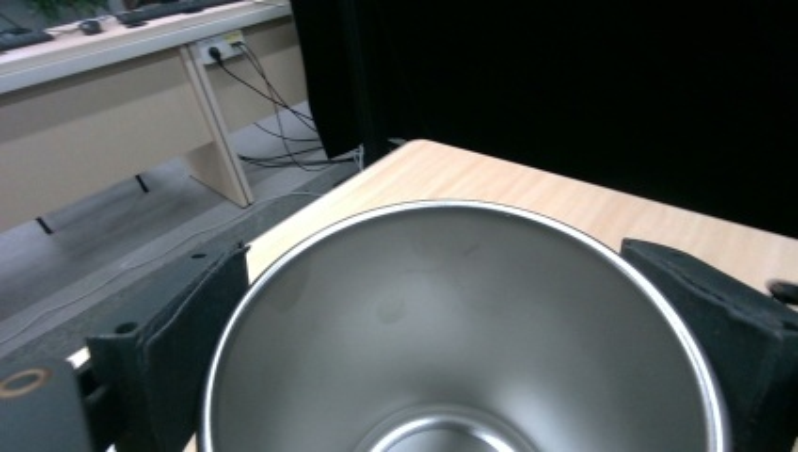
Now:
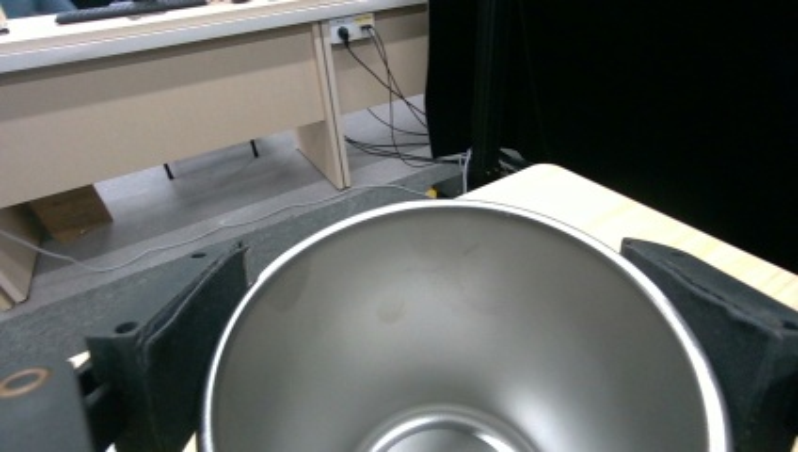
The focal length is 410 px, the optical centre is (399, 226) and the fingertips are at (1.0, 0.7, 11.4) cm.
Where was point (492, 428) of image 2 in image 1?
[358, 249]
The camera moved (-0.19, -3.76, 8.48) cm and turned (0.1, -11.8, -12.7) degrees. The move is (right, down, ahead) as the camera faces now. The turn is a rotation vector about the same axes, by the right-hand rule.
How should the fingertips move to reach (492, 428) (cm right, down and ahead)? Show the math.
Match in image 1: (358, 249)
Lens distortion: small
Without the rotation = (358, 249) rotated by (-0.1, 11.8, 12.7) degrees = (438, 249)
Shift in y = 249 - 428 = -179 px
Pixels from centre = 249 - 226 = 23 px
Depth = (focal length * move down - pixels from centre * move ahead) / shift = (410 * (-3.76) - 23 * 8.48) / (-179) = (-1541.6 - 195.04) / (-179) = -1736.64 / (-179) = 9.7 cm
Right of the camera = (x - centre x) * depth / focal length = (492 - 399) * 9.7 / 410 = 2.2 cm
Down from the camera = (y - centre y) * depth / focal length = (428 - 226) * 9.7 / 410 = 4.8 cm
Offset = (right, down, depth) - fingertips = (2.2, 4.8, 9.7) - (1.0, 0.7, 11.4) = (1.2, 4.1, -1.7) cm
Between the fingers? no
